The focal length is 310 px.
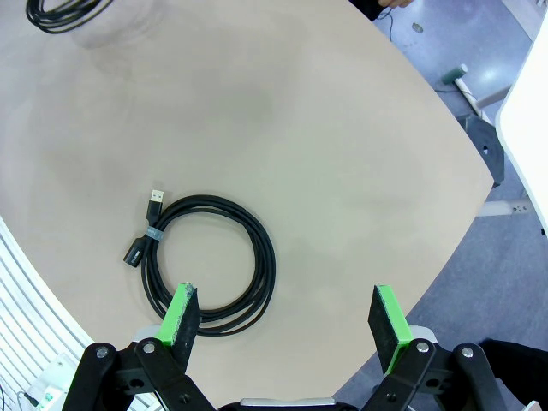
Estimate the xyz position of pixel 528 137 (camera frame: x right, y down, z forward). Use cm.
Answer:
(54.5, -16.1, 49.3)

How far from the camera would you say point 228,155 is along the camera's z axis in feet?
1.18

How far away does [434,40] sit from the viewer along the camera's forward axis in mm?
1538

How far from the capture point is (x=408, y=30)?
1504mm

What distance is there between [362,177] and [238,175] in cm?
16.0

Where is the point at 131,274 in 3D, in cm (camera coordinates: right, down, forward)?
(-16.6, 7.2, 32.7)

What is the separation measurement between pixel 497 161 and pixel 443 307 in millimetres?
804

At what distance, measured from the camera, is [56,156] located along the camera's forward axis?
1.035 ft

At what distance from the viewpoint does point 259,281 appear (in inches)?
13.75

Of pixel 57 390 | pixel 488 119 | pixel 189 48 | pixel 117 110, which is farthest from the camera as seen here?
pixel 488 119

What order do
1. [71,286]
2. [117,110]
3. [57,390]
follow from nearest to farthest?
[71,286]
[117,110]
[57,390]

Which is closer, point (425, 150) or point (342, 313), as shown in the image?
point (342, 313)

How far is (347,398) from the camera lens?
1.35 meters

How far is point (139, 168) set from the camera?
0.34 m

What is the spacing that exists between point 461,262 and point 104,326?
165.8 cm

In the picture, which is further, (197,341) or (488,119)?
(488,119)

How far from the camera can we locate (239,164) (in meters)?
0.36

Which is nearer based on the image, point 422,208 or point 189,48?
point 189,48

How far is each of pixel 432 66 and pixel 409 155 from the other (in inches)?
60.45

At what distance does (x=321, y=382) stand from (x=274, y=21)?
1.631 feet

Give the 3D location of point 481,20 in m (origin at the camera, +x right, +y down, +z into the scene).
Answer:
(1.598, -1.489, 1.677)

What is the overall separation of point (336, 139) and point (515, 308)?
6.617 feet

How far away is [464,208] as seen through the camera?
425 mm
